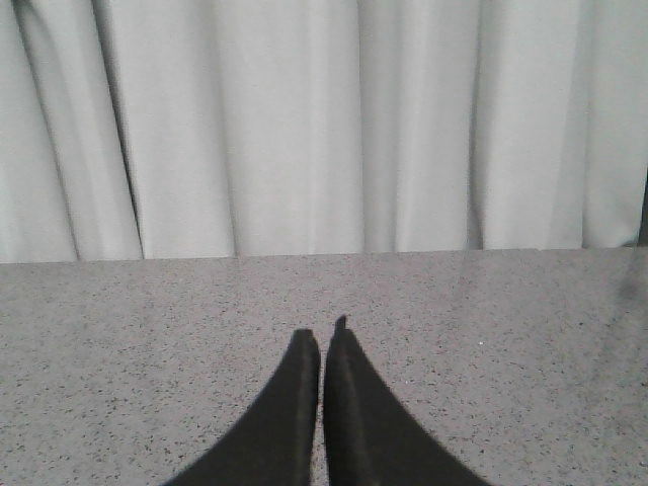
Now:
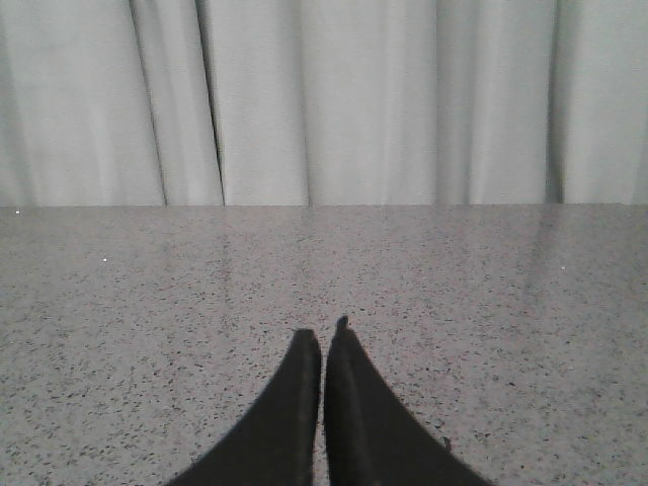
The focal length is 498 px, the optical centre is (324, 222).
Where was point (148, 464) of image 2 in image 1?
out of view
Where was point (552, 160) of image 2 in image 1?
[473, 208]
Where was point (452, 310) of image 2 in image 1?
hidden
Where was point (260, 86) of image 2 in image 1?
[179, 140]
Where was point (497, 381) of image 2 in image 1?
out of view
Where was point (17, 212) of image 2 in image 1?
out of view
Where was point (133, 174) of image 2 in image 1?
[39, 230]
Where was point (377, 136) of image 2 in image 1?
[303, 187]
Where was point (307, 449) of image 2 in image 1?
on the gripper
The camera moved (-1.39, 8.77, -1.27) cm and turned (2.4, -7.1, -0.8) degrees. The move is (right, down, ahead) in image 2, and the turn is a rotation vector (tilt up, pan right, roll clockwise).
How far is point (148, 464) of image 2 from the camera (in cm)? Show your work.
Same point in image 1: out of view, so can't triangulate
Depth by eye ~ 23.0 cm
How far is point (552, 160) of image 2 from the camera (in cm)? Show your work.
Same point in image 1: (473, 208)
Lens distortion: small
With the camera's turn undone = (473, 208) rotated by (-2.4, 7.1, 0.8) degrees = (543, 231)
Shift in y = 231 - 160 = 71 px
Pixels from centre = 231 - 222 = 9 px
Depth = (focal length * move down - pixels from centre * move ahead) / shift = (498 * 8.77 - 9 * (-1.27)) / 71 = (4367.46 - (-11.43)) / 71 = 4378.89 / 71 = 61.7 cm
